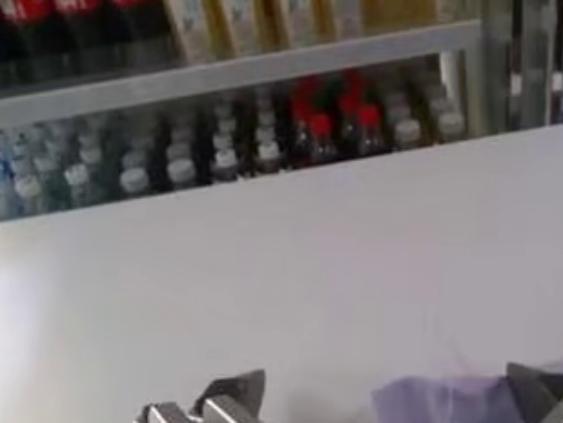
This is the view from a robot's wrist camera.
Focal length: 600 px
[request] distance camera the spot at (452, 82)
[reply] 40.8 inches
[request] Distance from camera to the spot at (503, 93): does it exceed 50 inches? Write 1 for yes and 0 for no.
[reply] 0
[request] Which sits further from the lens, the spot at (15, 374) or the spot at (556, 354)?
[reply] the spot at (15, 374)
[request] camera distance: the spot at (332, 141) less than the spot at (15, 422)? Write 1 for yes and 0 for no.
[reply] 0
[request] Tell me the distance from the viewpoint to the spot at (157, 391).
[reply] 10.1 inches
